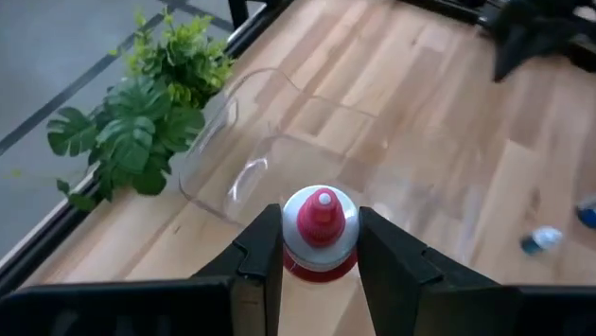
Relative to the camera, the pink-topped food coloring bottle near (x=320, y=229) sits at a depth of 9 centimeters.
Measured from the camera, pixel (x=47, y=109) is 156 centimeters away.
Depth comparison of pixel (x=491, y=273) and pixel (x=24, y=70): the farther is pixel (x=24, y=70).
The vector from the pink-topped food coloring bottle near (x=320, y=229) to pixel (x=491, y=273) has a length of 33 centimeters.
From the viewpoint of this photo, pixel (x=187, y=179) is 39 centimeters away.
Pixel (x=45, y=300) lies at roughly 3 centimeters from the camera.
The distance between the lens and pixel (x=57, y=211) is 36 centimeters.
